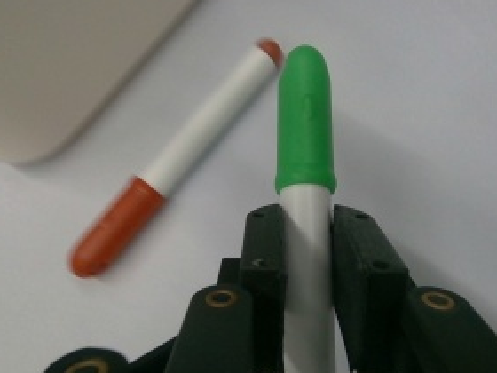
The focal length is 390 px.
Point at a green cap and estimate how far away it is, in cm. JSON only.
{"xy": [304, 119], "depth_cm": 10.9}
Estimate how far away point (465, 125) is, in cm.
16.0
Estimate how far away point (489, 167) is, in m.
0.152
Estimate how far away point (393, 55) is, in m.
0.177
